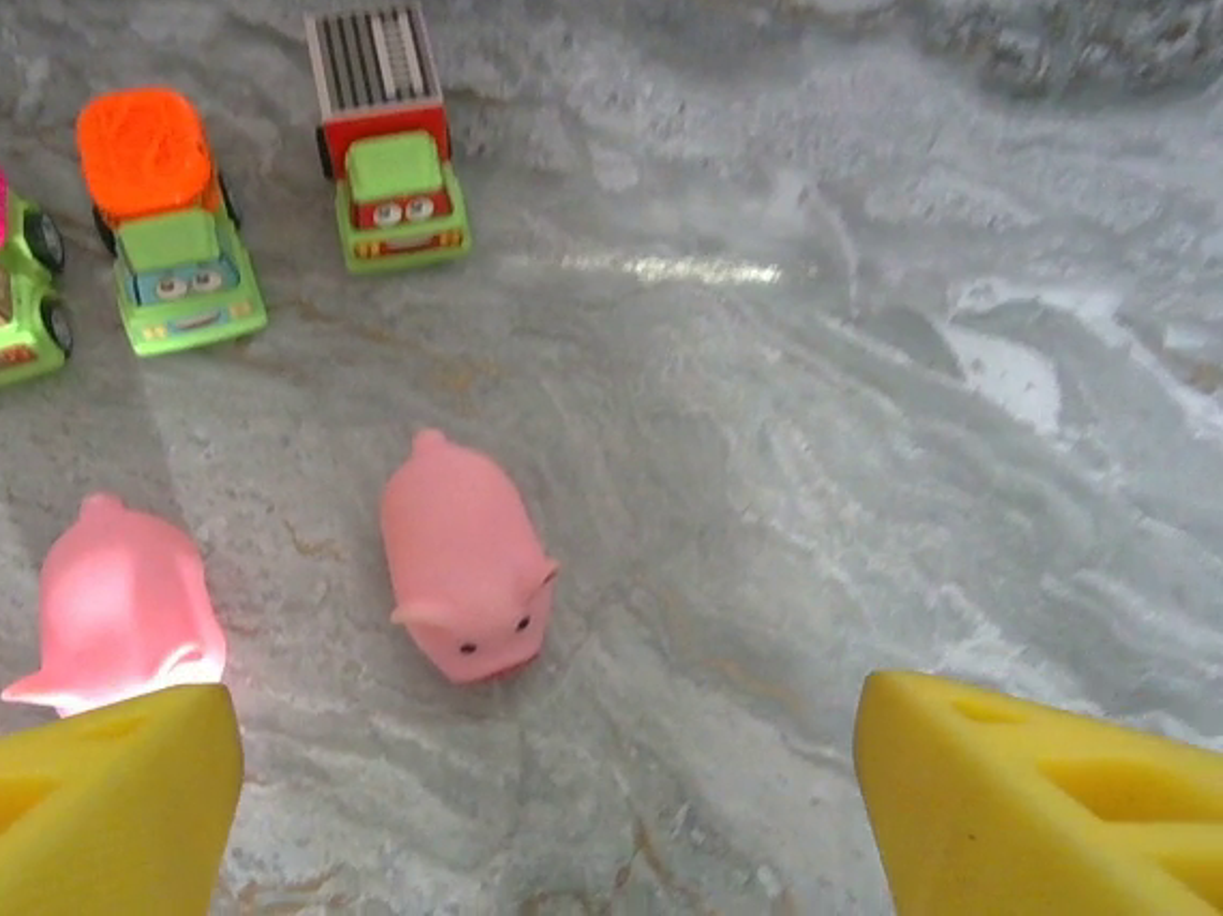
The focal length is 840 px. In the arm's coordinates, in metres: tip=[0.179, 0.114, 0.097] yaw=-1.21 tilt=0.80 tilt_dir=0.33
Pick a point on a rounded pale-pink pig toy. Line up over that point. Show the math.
Rounded pale-pink pig toy: pixel (468, 578)
Spot straight below the gripper: (536, 718)
Gap right in the picture ≈ -0.013 m
Gap up in the picture ≈ 0.025 m
Picture right, in the arm's axes = (cos(yaw), sin(yaw)) = (cos(-1.21), sin(-1.21)) = (0.353, -0.936)
Picture up, in the arm's axes = (-sin(yaw), cos(yaw)) = (0.936, 0.353)
Move = gap right × picture right + gap up × picture up = -0.013 × (0.353, -0.936) + 0.025 × (0.936, 0.353) = (0.019, 0.021) m
New position = tip + move = (0.179, 0.114) + (0.019, 0.021) = (0.198, 0.135) m
Length of the move = √(0.019² + 0.021²) = 0.028 m
Already lined up (within 0.02 m)? 0.028 ≥ 0.02, so no
